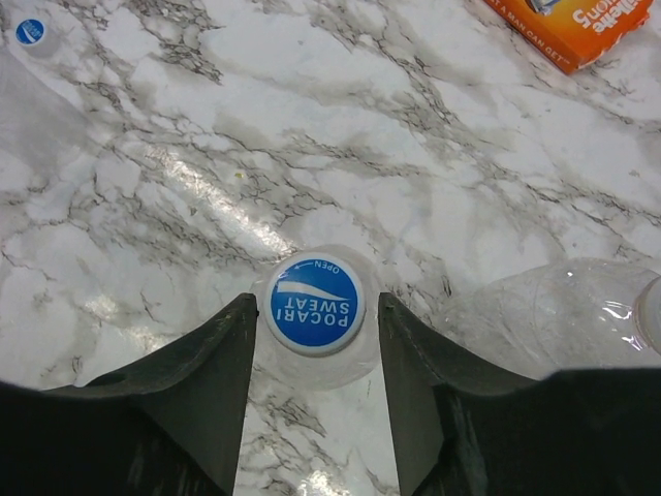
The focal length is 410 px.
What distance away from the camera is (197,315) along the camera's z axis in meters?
0.33

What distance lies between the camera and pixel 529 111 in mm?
353

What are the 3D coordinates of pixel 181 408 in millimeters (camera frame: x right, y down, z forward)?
(-28, 30, 75)

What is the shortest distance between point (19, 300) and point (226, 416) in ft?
1.04

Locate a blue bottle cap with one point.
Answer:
[315, 305]

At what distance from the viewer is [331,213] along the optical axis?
0.34 metres

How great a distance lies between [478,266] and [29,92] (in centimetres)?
42.1

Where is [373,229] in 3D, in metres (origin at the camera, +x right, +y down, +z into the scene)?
(0.033, -0.017, 0.336)

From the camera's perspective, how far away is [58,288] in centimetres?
32.9

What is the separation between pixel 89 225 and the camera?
338 mm

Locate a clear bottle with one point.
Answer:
[320,372]

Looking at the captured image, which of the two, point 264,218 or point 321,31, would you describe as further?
point 321,31

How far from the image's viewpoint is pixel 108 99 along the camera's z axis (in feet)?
1.17

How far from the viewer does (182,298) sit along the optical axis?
0.33m

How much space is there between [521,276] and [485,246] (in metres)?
0.04

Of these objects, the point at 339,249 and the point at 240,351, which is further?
the point at 339,249

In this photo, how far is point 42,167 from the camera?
0.35 m

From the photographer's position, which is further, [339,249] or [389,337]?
[339,249]

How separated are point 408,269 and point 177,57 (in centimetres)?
28.0
